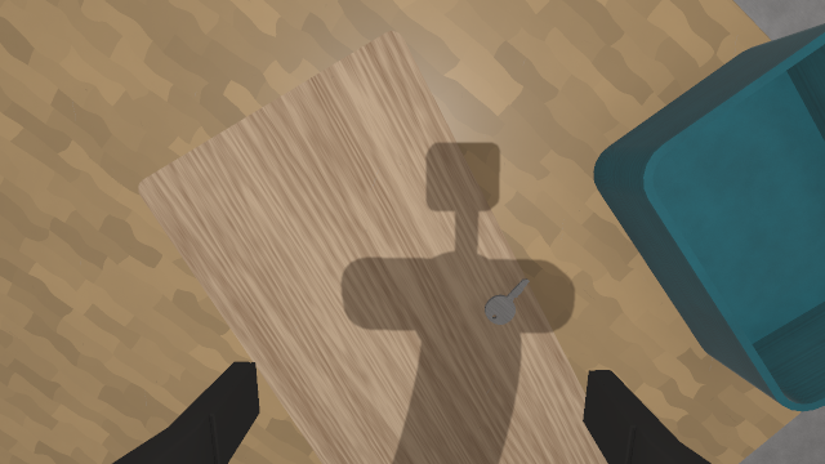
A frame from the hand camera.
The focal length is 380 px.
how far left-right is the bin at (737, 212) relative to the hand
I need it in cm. Something like 25.5 centimeters right.
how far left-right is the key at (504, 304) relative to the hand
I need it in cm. Something like 7.1 centimeters right.
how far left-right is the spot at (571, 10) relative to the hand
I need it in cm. Something like 11.1 centimeters right.
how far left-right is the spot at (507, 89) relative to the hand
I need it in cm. Something like 6.6 centimeters right.
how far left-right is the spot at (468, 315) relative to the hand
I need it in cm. Something like 4.1 centimeters right.
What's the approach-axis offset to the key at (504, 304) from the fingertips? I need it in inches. Approximately 7.8 inches.
